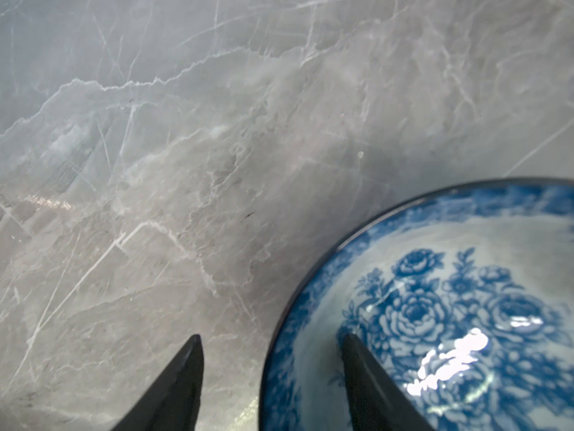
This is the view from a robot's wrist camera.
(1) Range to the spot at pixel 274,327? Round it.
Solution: approx. 12 centimeters
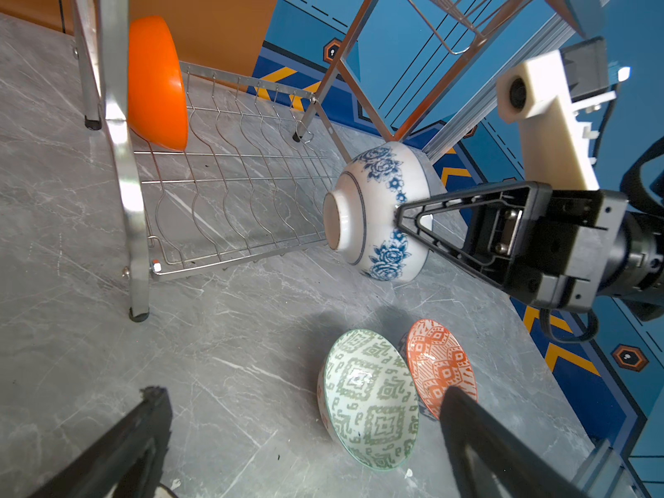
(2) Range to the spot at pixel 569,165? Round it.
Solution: approx. 19 centimeters
